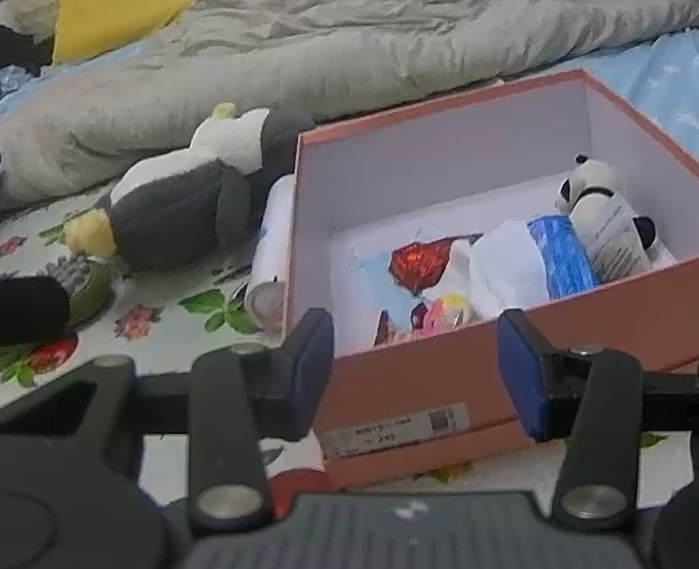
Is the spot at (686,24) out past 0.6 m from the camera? yes
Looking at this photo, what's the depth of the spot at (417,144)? That's 63.1 cm.
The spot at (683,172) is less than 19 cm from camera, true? no
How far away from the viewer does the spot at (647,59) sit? 82.6 cm.
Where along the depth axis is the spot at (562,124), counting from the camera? Maybe 62.1 cm.
